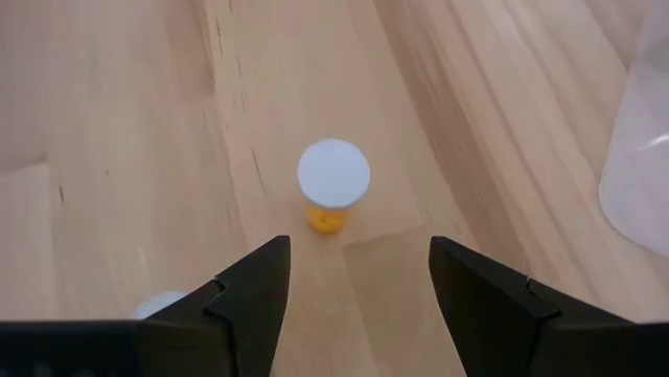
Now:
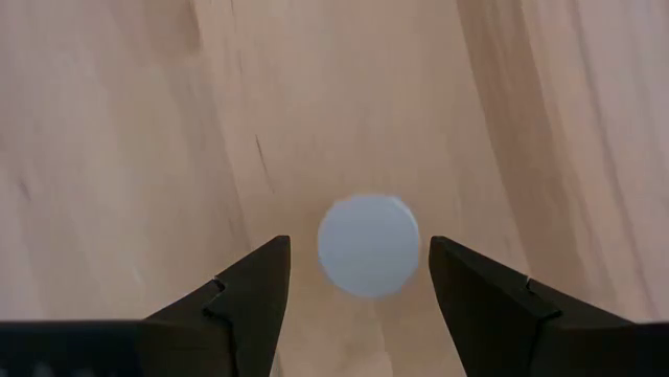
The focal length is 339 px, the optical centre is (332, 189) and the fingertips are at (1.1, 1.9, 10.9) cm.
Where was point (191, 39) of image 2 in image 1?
[207, 86]
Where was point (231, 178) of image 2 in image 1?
[231, 182]
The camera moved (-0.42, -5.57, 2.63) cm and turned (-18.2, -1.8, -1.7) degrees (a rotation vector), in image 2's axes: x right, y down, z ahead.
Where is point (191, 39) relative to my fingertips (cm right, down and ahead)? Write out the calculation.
Same point in image 1: (207, 86)
Lens distortion: small
Without the rotation = (207, 86) rotated by (18.2, 1.8, 1.7) degrees = (204, -51)
Disparity in y = -51 - 39 = -90 px
Pixels from centre = -51 - 189 = -240 px
Depth = (focal length * move down - pixels from centre * move ahead) / disparity = (339 * (-5.57) - (-240) * 2.63) / (-90) = (-1888.23 - (-631.2)) / (-90) = -1257.03 / (-90) = 14.0 cm
Right of the camera = (x - centre x) * depth / focal length = (191 - 332) * 14.0 / 339 = -5.8 cm
Down from the camera = (y - centre y) * depth / focal length = (39 - 189) * 14.0 / 339 = -6.2 cm
From the fingertips = (right, down, depth) - fingertips = (-5.8, -6.2, 14.0) - (1.1, 1.9, 10.9) = (-6.9, -8.1, 3.1) cm
If I closed now, would that point be between the fingertips? no
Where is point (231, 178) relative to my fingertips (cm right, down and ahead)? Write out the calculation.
Same point in image 1: (231, 182)
Lens distortion: small
Without the rotation = (231, 182) rotated by (18.2, 1.8, 1.7) degrees = (239, 67)
Disparity in y = 67 - 178 = -111 px
Pixels from centre = 67 - 189 = -122 px
Depth = (focal length * move down - pixels from centre * move ahead) / disparity = (339 * (-5.57) - (-122) * 2.63) / (-111) = (-1888.23 - (-320.86)) / (-111) = -1567.37 / (-111) = 14.1 cm
Right of the camera = (x - centre x) * depth / focal length = (231 - 332) * 14.1 / 339 = -4.2 cm
Down from the camera = (y - centre y) * depth / focal length = (178 - 189) * 14.1 / 339 = -0.5 cm
From the fingertips = (right, down, depth) - fingertips = (-4.2, -0.5, 14.1) - (1.1, 1.9, 10.9) = (-5.3, -2.4, 3.2) cm
If I closed now, would that point be between the fingertips? no
